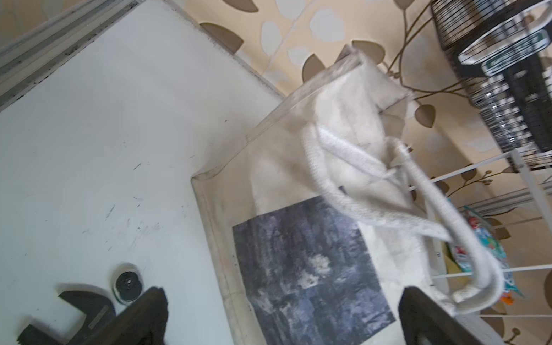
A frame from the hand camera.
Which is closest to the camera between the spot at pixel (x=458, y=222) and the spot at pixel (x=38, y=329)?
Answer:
The spot at pixel (x=458, y=222), by the look of it.
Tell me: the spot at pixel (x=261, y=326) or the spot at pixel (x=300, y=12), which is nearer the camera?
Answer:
The spot at pixel (x=261, y=326) is closest.
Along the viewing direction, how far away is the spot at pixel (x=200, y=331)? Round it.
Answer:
The camera is 0.32 m from the spot at pixel (x=200, y=331).
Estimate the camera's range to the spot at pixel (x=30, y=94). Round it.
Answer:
It's roughly 0.31 m from the lens.
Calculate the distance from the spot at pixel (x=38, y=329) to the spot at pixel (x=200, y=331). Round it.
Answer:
Straight line: 0.16 m.
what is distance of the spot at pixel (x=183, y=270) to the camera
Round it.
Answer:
I'd say 0.34 m.
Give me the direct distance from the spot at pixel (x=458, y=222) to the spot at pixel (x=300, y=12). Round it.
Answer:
Straight line: 0.49 m.
